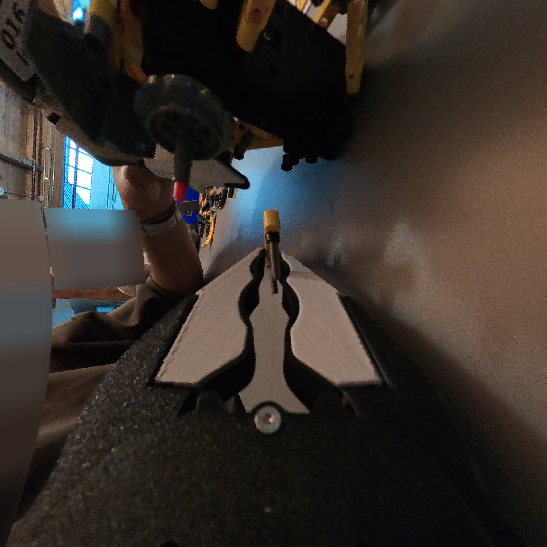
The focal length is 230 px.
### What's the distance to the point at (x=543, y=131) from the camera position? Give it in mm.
65

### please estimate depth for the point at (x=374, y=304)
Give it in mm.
108

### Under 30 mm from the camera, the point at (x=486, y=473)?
no

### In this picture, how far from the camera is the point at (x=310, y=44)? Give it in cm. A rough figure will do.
11

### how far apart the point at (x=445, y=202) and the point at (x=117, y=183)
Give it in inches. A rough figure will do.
10

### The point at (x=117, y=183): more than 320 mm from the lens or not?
no

